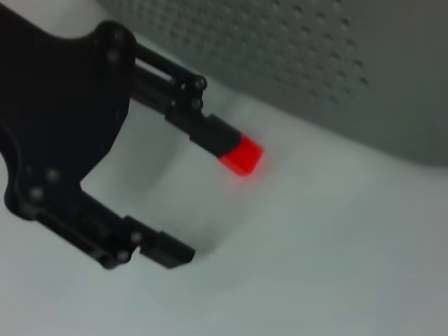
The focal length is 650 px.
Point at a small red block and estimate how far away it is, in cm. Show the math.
Pixel: (243, 157)
Edge pixels: (231, 171), (254, 143)
Apparent size = √((254 − 231)² + (171 − 143)²) = 36 px
Physical size ≈ 1.8 cm
Depth = focal length × physical size / apparent size = 650 × 1.8 / 36 = 32.5 cm
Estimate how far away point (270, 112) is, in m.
0.331
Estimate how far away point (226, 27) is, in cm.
27.8
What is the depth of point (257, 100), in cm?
33.8
